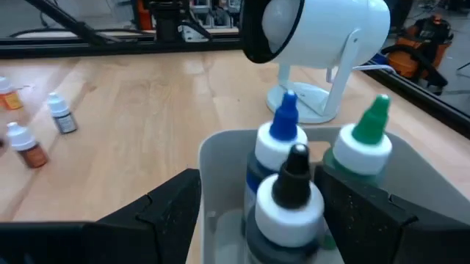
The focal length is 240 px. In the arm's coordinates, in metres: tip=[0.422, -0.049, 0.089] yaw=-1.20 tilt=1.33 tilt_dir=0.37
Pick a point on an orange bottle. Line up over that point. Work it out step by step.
Orange bottle: pixel (10, 101)
Spot straight below the gripper: below the image
Gap right in the image ≈ -0.309 m
Gap up in the image ≈ 0.201 m
Image right, in the arm's axes = (cos(yaw), sin(yaw)) = (cos(-1.20), sin(-1.20)) = (0.362, -0.932)
Image up, in the arm's axes = (-sin(yaw), cos(yaw)) = (0.932, 0.362)
Move = gap right * image right + gap up * image up = -0.309 * (0.362, -0.932) + 0.201 * (0.932, 0.362) = (0.075, 0.361) m
New position = tip + move = (0.422, -0.049) + (0.075, 0.361) = (0.497, 0.312) m
Length of the move = sqrt(0.075^2 + 0.361^2) = 0.369 m
Lined up before moving (within 0.02 m)? 0.369 >= 0.02, so no
